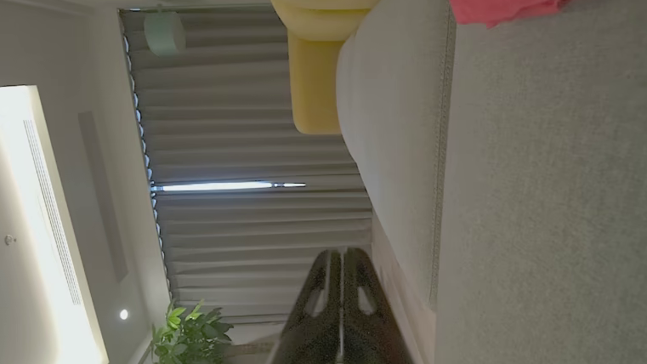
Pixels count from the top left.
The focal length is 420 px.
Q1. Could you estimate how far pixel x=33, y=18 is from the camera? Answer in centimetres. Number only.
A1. 288.1

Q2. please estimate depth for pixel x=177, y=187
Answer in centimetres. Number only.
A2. 390.9

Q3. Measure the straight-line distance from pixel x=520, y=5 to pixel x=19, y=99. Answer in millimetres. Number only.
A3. 3337

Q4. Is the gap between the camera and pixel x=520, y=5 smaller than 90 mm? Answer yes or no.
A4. No.

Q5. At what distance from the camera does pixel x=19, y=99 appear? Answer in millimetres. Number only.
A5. 2785

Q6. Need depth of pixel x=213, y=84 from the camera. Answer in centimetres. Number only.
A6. 367.5

